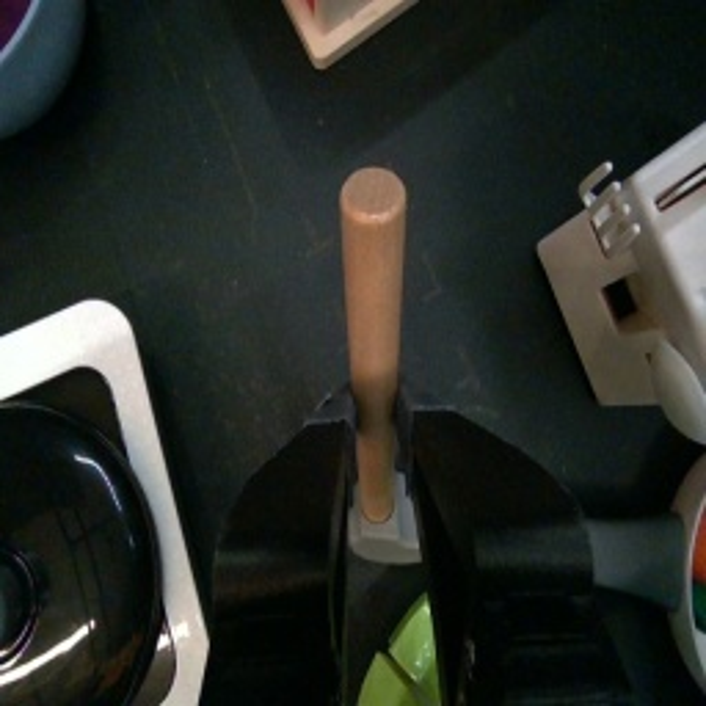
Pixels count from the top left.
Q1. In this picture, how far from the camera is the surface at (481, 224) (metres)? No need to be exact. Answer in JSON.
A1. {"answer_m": 0.24}

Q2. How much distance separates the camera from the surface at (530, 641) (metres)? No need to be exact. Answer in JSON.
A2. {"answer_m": 0.07}

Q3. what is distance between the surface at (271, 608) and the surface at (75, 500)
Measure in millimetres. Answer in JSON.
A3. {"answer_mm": 141}

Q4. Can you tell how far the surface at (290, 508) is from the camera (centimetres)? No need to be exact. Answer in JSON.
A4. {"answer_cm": 8}

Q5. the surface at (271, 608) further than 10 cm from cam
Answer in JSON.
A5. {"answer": false}

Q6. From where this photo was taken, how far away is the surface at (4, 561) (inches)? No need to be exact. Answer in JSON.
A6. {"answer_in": 6}

